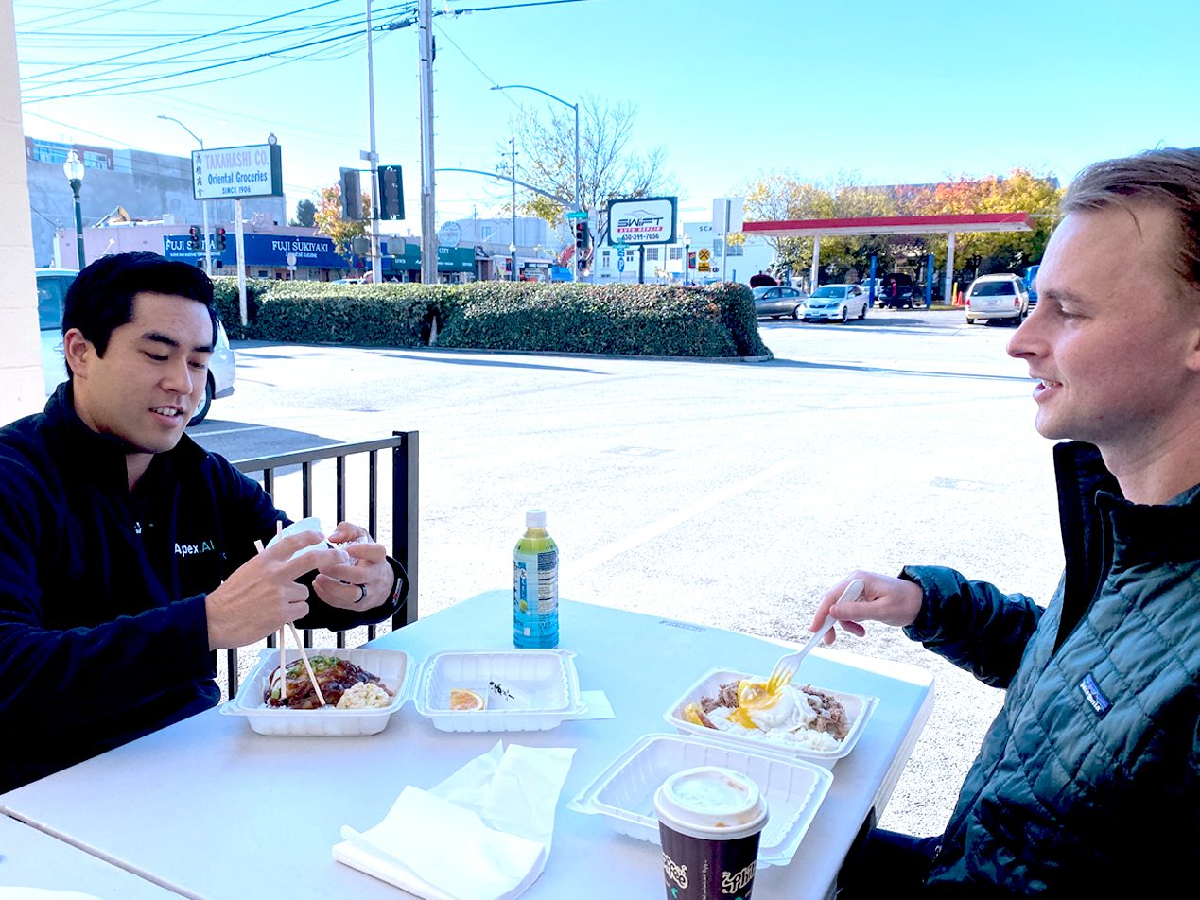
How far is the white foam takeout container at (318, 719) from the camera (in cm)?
163.6
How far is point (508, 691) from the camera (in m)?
1.86
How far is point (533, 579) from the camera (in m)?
2.08
